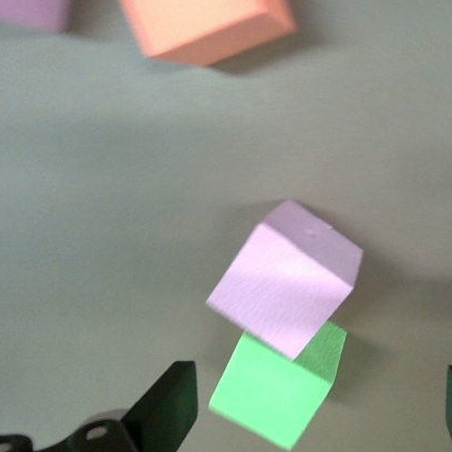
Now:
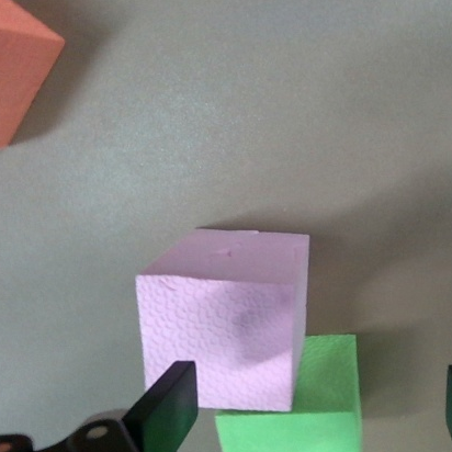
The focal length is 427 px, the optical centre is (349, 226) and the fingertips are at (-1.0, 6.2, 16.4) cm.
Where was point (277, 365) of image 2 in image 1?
[305, 329]
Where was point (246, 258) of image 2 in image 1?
[323, 246]
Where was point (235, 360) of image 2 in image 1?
[282, 309]
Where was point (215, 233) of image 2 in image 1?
[304, 211]
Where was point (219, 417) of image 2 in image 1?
[244, 338]
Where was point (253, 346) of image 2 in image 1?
[300, 307]
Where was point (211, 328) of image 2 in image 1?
[281, 280]
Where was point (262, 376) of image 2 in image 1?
[292, 330]
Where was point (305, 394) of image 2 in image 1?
[305, 354]
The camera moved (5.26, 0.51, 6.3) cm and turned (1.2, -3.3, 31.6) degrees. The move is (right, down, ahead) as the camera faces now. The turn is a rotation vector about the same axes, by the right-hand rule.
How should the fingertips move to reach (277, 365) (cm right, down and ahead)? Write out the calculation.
In image 1: (305, 329)
Lens distortion: small
Without the rotation = (305, 329) rotated by (-1.2, 3.3, -31.6) degrees = (391, 339)
Shift in x = 391 − 277 = 114 px
Pixels from centre = 391 − 349 = 42 px
Depth = (focal length × move right − pixels from centre × move ahead) / shift = (427 × 5.26 − 42 × 6.3) / 114 = (2246.02 − 264.6) / 114 = 1981.42 / 114 = 17.4 cm
Right of the camera = (x − centre x) × depth / focal length = (277 − 349) × 17.4 / 427 = -2.9 cm
Down from the camera = (y − centre y) × depth / focal length = (365 − 226) × 17.4 / 427 = 5.7 cm
From the fingertips = (right, down, depth) − fingertips = (-2.9, 5.7, 17.4) − (-1.0, 6.2, 16.4) = (-1.9, -0.5, 1.0) cm
Between the fingers? maybe
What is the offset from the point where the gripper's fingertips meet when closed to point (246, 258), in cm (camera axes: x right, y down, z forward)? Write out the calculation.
In image 1: (323, 246)
Lens distortion: small
Without the rotation = (323, 246) rotated by (-1.2, 3.3, -31.6) degrees = (363, 259)
Shift in x = 363 − 246 = 117 px
Pixels from centre = 363 − 349 = 14 px
Depth = (focal length × move right − pixels from centre × move ahead) / shift = (427 × 5.26 − 14 × 6.3) / 117 = (2246.02 − 88.2) / 117 = 2157.82 / 117 = 18.4 cm
Right of the camera = (x − centre x) × depth / focal length = (246 − 349) × 18.4 / 427 = -4.4 cm
Down from the camera = (y − centre y) × depth / focal length = (258 − 226) × 18.4 / 427 = 1.4 cm
From the fingertips = (right, down, depth) − fingertips = (-4.4, 1.4, 18.4) − (-1.0, 6.2, 16.4) = (-3.4, -4.8, 2.0) cm
Between the fingers? no
